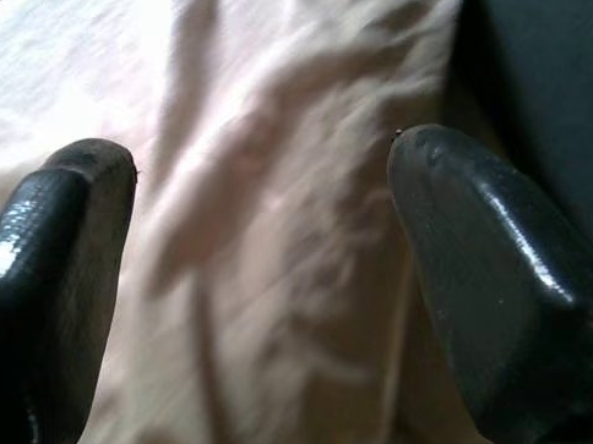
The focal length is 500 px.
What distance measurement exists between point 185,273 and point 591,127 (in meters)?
0.307

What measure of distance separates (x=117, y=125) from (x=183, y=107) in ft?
0.111

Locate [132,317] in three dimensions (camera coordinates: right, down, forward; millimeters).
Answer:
(-57, 33, 164)

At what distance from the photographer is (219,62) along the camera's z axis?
26.7cm

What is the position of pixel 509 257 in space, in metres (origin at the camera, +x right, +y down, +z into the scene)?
(0.027, 0.005, 0.063)

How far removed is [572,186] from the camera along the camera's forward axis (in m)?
0.369

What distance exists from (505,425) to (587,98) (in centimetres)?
34.8

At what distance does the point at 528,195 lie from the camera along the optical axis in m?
0.068

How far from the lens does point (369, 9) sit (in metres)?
0.312

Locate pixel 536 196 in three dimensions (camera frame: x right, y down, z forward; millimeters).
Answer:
(32, -3, 68)

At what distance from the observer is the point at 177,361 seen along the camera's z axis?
155 millimetres

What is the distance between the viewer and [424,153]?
0.278 ft

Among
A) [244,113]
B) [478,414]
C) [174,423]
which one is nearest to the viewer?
[478,414]

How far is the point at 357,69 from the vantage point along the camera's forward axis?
10.82 inches

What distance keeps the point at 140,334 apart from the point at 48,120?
0.142m

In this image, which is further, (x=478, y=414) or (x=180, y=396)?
(x=180, y=396)

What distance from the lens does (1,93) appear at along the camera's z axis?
258 mm

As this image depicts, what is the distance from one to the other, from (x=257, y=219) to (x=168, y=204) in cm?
3.7

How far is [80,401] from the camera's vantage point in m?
0.065

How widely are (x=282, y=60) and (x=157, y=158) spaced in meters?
0.096

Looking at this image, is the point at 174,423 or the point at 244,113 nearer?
the point at 174,423

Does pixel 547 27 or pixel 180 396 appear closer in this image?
pixel 180 396

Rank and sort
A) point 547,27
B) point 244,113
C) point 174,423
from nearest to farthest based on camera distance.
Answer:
point 174,423, point 244,113, point 547,27
